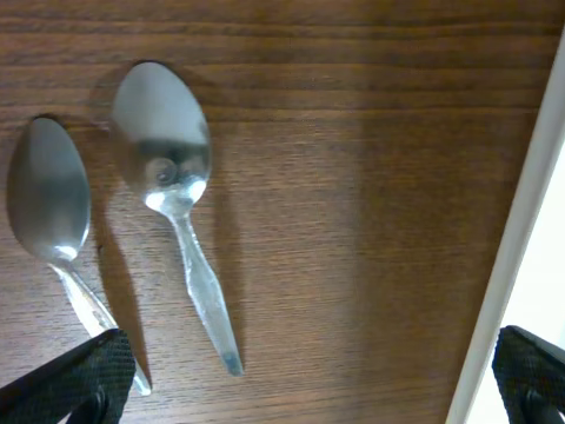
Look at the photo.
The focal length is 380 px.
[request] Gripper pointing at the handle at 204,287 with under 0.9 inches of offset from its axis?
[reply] No.
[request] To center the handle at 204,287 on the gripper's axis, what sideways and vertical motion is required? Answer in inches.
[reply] Left: 1.7 inches, down: 0.8 inches.
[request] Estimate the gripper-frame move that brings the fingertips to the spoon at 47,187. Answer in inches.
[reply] Left: 3.2 inches, up: 1.1 inches, forward: 1.4 inches.
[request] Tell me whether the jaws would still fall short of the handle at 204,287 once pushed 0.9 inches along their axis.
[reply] Yes.
